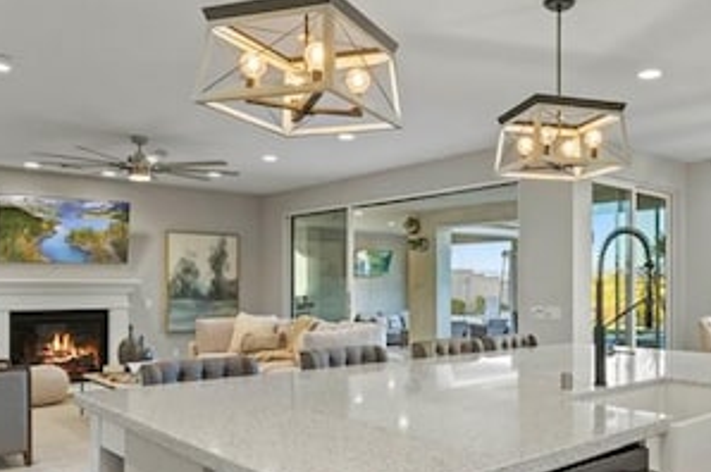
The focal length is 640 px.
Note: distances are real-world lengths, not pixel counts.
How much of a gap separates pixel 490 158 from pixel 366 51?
4.48 metres

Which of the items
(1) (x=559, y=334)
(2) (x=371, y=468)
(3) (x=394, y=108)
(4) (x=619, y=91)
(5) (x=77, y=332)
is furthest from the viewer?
(5) (x=77, y=332)

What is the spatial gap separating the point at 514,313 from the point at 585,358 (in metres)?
3.34

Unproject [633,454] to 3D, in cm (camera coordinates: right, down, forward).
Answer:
(70, 55, 149)

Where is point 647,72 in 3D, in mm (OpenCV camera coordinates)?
(1863, -1033, 3897)

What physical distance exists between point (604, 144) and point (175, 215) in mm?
7382

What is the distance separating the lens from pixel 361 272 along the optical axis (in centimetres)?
839

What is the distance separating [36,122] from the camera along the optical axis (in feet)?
19.5

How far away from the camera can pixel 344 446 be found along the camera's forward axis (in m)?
1.42

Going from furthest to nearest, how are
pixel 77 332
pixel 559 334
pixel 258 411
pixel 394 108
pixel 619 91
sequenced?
pixel 77 332
pixel 559 334
pixel 619 91
pixel 394 108
pixel 258 411

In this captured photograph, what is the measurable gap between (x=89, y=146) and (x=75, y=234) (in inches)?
78.0

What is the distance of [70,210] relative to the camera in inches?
333

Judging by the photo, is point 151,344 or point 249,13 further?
point 151,344

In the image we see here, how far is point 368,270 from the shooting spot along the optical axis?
8.41 m

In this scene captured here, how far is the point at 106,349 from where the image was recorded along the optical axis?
340 inches

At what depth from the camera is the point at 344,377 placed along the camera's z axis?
103 inches

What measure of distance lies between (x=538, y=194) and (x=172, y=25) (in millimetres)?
3532

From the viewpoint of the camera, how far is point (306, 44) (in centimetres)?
200

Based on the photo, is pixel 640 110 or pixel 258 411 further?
pixel 640 110

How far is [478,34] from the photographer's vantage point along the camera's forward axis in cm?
346

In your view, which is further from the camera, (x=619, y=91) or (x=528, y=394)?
(x=619, y=91)

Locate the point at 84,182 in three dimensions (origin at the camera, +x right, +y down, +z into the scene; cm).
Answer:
(-324, -61, 870)

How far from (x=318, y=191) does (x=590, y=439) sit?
7775mm
